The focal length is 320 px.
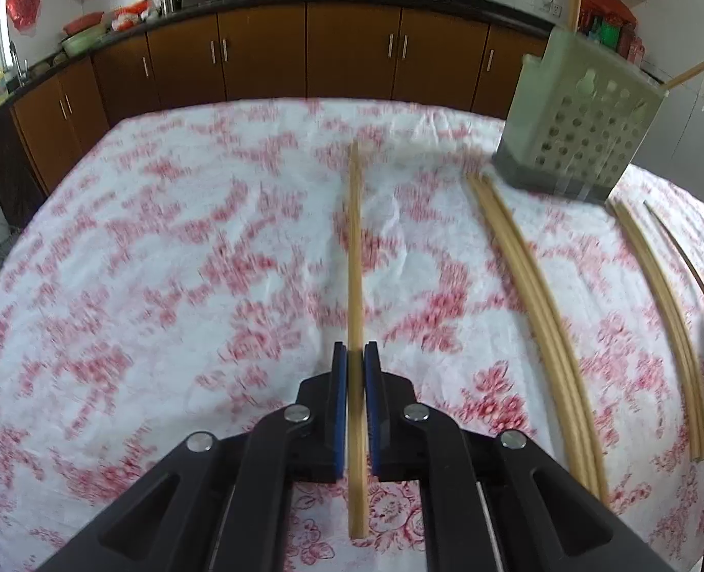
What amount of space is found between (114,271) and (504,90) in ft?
5.000

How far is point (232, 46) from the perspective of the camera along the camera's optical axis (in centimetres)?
95.6

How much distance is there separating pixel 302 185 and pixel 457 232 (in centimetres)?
10.8

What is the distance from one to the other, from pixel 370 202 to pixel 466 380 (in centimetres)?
12.5

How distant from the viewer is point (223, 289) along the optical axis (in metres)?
0.153

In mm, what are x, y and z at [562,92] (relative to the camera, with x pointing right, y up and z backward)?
(146, 133, -150)

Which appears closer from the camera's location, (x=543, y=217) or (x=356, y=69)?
(x=543, y=217)

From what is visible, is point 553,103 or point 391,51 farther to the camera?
point 391,51

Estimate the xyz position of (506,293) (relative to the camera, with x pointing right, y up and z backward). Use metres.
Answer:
(0.086, -0.005, -0.160)

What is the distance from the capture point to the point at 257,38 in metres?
0.938

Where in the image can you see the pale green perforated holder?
(576, 121)

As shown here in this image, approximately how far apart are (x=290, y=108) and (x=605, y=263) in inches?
12.99

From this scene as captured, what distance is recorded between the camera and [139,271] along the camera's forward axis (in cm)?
15.5

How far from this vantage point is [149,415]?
0.110m

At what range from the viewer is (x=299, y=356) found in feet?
0.440

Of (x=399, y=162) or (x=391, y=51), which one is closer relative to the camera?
(x=399, y=162)

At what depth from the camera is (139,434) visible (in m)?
0.104

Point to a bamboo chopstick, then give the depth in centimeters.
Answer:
[355, 259], 16.2 centimeters

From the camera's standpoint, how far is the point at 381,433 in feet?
0.231
